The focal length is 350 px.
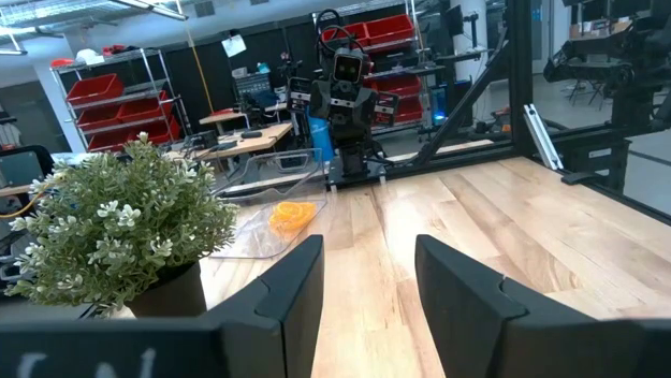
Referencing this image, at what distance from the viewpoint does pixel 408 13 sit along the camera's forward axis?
4351 mm

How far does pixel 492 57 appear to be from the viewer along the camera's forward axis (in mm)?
735

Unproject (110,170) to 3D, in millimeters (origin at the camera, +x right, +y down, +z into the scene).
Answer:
(-215, -18, 331)

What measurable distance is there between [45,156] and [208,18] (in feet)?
10.19

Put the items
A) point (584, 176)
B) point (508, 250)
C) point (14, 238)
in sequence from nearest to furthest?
point (508, 250)
point (584, 176)
point (14, 238)

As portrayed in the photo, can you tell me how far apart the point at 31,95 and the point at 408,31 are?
5.11m

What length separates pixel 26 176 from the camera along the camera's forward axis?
2405 mm

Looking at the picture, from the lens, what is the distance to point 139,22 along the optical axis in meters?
4.75

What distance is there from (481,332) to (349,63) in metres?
0.57

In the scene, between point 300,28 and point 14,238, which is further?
point 300,28

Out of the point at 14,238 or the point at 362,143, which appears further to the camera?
the point at 14,238

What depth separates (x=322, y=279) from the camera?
0.322ft

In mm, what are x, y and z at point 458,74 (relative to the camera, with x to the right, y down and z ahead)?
(1602, -1482, 4486)

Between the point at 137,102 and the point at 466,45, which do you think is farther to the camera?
the point at 137,102

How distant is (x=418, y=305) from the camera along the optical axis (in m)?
0.37

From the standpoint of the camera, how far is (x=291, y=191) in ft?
2.71

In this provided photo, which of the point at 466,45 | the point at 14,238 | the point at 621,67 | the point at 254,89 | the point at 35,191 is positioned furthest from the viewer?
the point at 254,89

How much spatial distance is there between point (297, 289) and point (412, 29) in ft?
15.70

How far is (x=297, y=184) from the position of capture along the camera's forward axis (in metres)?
0.85

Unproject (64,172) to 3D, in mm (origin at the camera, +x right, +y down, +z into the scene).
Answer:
(-252, -15, 324)

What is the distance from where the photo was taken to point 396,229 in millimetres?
553

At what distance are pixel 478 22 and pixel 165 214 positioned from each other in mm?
4903

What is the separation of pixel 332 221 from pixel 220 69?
4906mm
